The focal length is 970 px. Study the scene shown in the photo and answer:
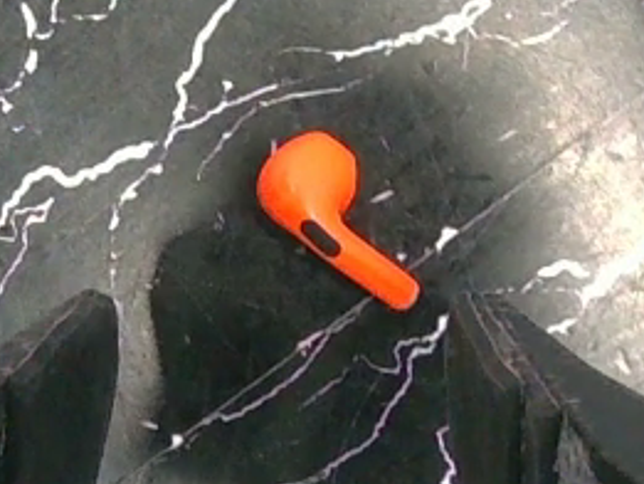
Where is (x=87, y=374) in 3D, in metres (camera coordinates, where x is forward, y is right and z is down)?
(0.131, -0.031, 0.018)

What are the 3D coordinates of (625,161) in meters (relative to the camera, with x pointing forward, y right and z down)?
(0.158, 0.050, -0.013)

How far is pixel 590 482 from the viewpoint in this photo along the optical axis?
77 mm

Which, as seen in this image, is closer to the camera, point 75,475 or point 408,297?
point 75,475

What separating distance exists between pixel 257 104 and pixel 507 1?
0.147 feet

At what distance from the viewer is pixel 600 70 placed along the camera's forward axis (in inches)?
6.17

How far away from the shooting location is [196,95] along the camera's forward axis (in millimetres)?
165

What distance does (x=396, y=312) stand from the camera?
6.51 inches

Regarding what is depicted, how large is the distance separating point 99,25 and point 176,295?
0.048 metres

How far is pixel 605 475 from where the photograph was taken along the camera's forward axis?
0.252 feet

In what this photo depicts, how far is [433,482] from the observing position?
0.168 meters

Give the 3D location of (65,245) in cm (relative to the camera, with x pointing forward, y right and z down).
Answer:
(17.1, -4.5, 0.1)

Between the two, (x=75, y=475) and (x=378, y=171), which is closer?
(x=75, y=475)

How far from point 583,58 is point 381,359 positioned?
0.198ft

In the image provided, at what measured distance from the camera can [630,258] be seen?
16.0cm

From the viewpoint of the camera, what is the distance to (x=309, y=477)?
0.560ft

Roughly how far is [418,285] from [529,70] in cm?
4.0

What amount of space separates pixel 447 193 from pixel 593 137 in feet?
0.084

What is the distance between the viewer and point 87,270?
171mm

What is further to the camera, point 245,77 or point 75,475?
point 245,77

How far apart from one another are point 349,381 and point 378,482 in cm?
1.8
